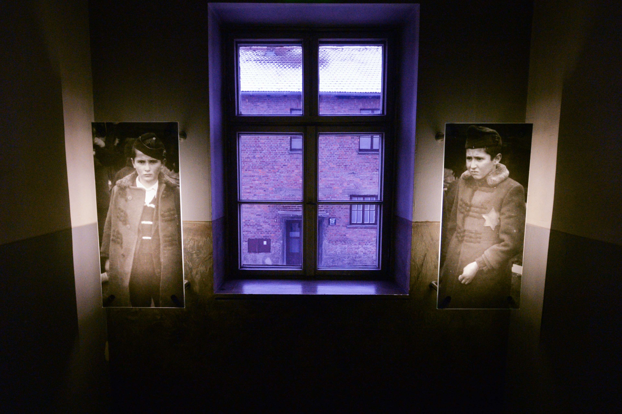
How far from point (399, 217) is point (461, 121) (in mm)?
691

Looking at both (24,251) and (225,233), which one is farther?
(225,233)

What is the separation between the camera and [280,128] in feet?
6.28

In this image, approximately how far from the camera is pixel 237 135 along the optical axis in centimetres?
194

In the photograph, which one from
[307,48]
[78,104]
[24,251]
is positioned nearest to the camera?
[24,251]

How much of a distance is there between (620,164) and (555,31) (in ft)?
2.64

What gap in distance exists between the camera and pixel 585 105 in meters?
1.33

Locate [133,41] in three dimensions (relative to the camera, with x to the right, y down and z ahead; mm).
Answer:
(-1039, -970, 1635)

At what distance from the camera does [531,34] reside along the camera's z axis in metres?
1.64

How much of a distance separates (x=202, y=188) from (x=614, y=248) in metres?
2.06

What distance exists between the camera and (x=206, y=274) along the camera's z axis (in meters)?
1.73

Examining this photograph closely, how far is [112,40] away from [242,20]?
77cm

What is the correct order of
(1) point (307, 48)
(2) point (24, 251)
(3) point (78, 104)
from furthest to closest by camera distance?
(1) point (307, 48)
(3) point (78, 104)
(2) point (24, 251)

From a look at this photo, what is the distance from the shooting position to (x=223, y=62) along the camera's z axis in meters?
1.87

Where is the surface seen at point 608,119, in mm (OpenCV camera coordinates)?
(1316, -387, 1236)

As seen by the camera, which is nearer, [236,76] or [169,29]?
[169,29]

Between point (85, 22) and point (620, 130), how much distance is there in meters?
2.75

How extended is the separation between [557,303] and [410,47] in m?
1.66

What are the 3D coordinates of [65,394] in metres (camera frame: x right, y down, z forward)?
(-1.28, 0.98, 1.46)

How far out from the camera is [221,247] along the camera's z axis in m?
1.88

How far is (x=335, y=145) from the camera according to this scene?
6.39 feet

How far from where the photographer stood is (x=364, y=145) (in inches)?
76.5

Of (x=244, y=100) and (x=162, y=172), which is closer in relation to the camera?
(x=162, y=172)
